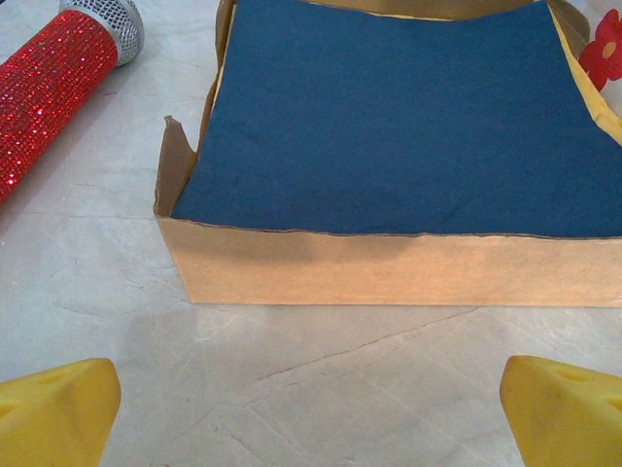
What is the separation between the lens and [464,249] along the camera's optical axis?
0.409 ft

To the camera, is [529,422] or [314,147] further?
[314,147]

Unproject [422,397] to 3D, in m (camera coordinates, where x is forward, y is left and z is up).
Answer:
(0.142, -0.044, -0.061)

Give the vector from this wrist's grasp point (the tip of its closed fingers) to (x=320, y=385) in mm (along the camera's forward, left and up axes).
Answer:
(50, -5, -22)

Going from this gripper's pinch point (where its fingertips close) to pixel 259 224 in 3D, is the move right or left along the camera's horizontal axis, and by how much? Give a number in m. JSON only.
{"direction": "left", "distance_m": 0.018}

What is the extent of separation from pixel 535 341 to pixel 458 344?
0.033 meters

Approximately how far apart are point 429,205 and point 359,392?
0.253 feet

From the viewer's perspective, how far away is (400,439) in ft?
0.436

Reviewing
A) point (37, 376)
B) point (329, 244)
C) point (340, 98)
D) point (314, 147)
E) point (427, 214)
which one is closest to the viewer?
point (37, 376)

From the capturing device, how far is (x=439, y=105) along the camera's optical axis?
19.7cm

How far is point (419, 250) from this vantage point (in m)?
0.125

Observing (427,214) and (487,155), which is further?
(487,155)

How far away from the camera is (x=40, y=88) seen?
7.74 inches

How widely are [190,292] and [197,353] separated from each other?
0.079ft

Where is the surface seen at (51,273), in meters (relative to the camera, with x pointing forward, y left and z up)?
(0.168, 0.113, -0.017)

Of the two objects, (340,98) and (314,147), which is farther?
(340,98)

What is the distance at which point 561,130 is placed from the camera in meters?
0.188

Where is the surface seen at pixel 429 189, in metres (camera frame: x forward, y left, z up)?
(0.159, -0.051, 0.019)

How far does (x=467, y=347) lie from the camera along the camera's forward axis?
0.506 feet

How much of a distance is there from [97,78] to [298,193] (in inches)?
6.47

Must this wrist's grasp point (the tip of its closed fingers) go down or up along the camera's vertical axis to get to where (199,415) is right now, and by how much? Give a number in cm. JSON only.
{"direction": "down", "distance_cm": 2.9}

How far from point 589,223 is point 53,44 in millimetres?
277

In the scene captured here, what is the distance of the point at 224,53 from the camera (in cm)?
21.7

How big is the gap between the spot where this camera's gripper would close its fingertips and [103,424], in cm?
4.9

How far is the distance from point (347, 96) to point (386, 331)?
119 millimetres

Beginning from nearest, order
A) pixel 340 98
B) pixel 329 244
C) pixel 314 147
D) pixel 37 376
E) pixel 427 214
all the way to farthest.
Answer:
pixel 37 376
pixel 329 244
pixel 427 214
pixel 314 147
pixel 340 98

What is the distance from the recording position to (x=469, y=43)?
0.769 ft
